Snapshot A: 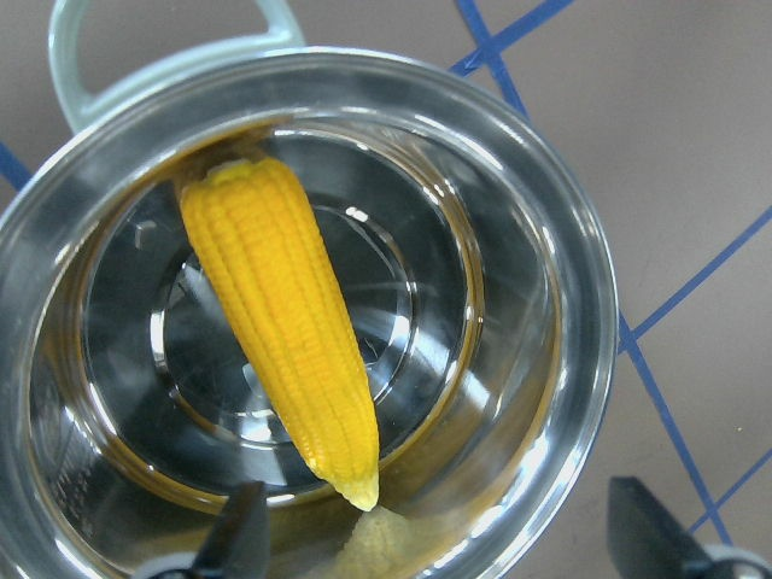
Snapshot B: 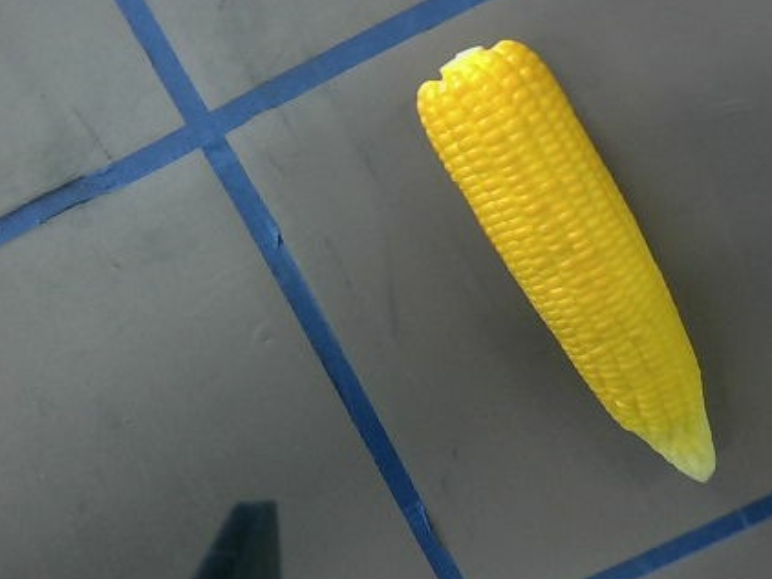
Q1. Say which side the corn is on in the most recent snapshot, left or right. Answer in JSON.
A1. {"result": "right"}

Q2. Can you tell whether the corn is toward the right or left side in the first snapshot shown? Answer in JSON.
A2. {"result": "left"}

